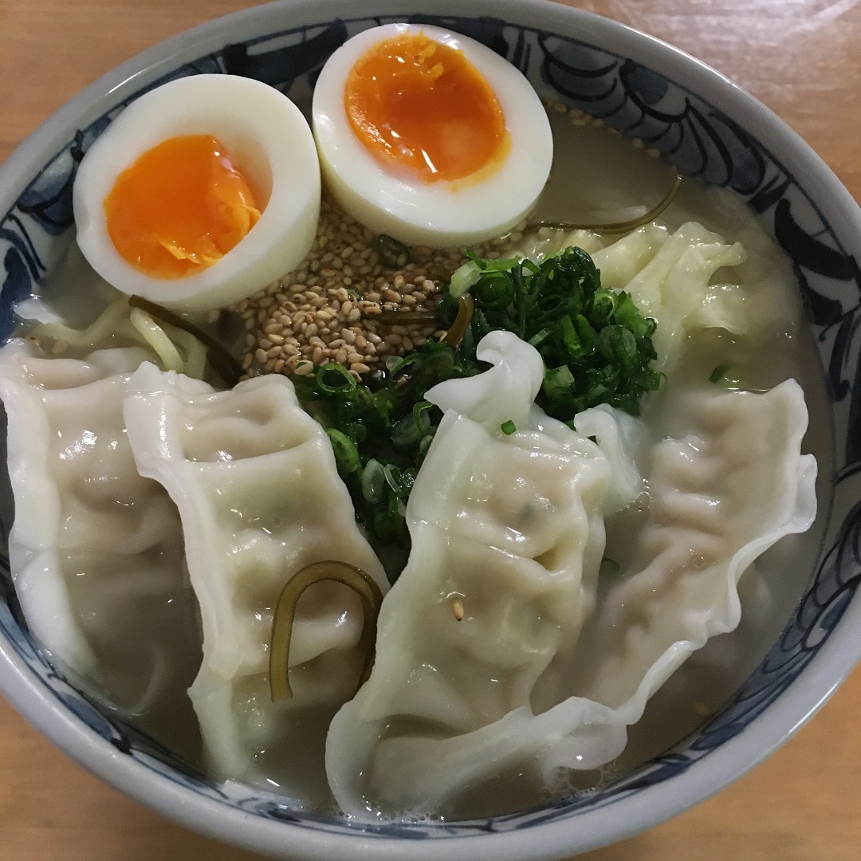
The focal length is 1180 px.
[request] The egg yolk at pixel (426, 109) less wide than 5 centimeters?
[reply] yep
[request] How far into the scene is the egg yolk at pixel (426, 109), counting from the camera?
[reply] 23.7 centimeters
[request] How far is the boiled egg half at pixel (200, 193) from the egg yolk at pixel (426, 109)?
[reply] 4.9 centimeters
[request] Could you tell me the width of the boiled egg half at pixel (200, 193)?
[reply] 4.3 centimeters
